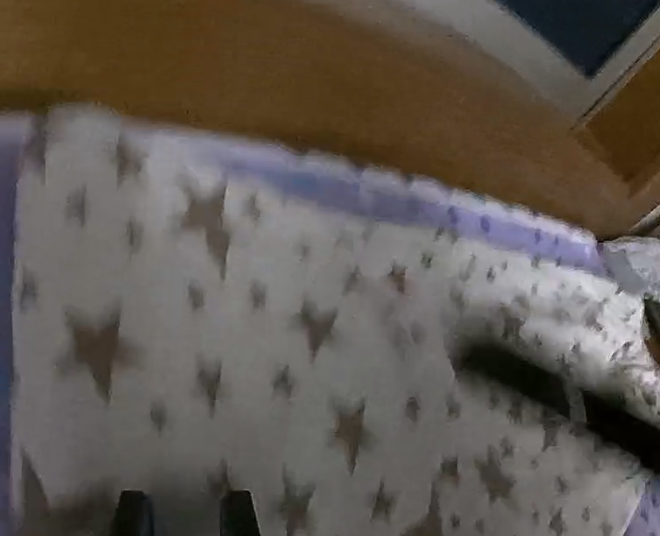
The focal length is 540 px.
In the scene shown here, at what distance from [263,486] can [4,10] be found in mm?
206

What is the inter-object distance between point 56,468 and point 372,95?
0.844 ft

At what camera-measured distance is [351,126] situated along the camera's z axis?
12.33 inches

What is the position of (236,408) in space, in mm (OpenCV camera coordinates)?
(-30, 46, 169)

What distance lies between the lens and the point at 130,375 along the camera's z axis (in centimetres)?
15.0

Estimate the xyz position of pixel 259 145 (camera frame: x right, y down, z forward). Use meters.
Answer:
(-0.034, -0.063, 0.270)

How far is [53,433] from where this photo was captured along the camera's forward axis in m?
0.120

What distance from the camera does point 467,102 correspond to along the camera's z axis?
1.109 ft

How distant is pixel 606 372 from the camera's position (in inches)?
15.08

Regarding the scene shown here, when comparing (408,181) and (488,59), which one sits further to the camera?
(488,59)

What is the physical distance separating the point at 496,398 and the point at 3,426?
0.756 ft

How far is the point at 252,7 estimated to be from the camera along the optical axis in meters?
0.227

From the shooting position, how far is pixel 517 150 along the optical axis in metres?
0.401

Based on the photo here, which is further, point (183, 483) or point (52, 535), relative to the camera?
point (183, 483)

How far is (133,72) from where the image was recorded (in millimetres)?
223

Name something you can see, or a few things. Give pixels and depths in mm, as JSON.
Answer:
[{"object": "brown wooden ledge", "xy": [102, 34], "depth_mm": 201}]

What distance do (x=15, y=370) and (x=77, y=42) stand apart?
14.8 cm

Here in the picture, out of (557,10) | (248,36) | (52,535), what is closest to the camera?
(52,535)
